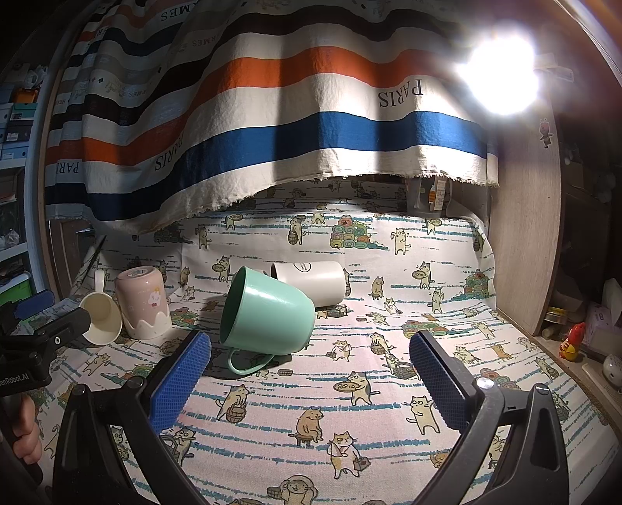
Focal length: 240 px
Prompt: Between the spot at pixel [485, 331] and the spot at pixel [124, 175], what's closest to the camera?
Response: The spot at pixel [485, 331].

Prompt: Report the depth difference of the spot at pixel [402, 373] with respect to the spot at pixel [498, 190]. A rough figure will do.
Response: -112mm.

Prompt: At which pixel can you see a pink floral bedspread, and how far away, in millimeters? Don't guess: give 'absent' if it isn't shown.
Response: absent

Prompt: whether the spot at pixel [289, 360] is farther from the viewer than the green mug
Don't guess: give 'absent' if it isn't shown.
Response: Yes.

